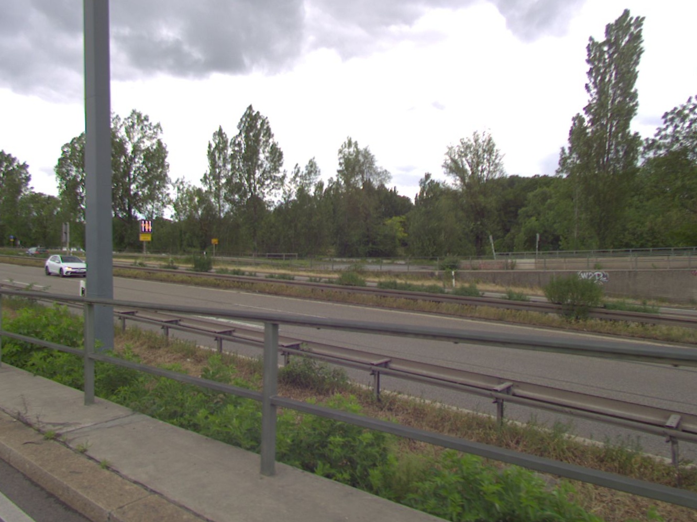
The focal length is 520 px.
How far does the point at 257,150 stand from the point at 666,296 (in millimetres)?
49002

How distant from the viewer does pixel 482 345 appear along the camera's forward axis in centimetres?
1493

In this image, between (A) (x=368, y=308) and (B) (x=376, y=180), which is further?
(B) (x=376, y=180)

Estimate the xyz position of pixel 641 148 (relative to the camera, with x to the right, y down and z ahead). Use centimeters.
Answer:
(2274, -858, 4151)

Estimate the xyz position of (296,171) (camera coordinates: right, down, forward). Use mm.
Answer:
(-6861, -11377, 67832)

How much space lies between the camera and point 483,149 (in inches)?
1919

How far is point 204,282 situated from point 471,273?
1779cm

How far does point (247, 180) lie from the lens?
209 ft

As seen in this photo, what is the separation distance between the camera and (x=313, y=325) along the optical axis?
17704mm

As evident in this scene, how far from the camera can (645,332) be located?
16480 mm

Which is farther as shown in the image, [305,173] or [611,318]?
[305,173]

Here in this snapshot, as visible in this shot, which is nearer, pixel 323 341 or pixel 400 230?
pixel 323 341

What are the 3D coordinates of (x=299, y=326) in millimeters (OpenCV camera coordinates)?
(-1634, 2108, 17360)

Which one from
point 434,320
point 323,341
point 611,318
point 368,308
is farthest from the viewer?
point 368,308

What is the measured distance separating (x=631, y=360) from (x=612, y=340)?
2.92 m

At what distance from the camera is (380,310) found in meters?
22.0

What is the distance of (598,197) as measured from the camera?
43.2 meters

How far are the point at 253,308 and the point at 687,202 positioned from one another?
30022 millimetres

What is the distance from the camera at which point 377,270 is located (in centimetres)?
4896

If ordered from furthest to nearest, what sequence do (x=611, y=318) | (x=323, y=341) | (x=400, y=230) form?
(x=400, y=230) > (x=611, y=318) > (x=323, y=341)

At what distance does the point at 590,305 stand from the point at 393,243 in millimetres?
44587

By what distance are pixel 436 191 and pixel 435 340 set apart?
3802 cm

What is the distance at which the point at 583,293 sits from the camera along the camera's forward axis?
17598 mm
